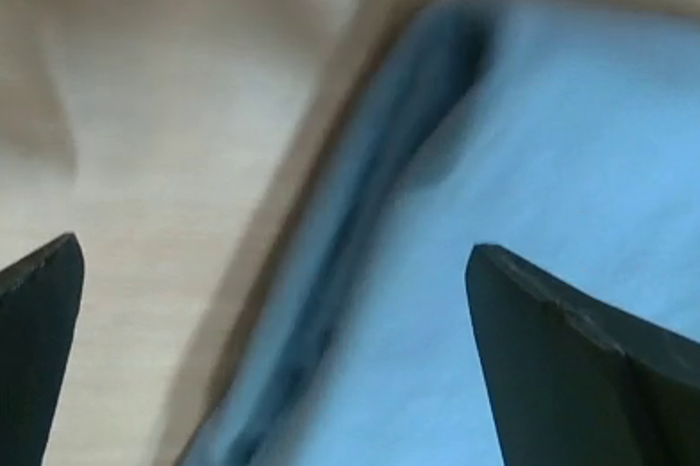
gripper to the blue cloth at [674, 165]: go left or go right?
Right.
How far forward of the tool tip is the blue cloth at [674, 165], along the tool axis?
3.5 cm.
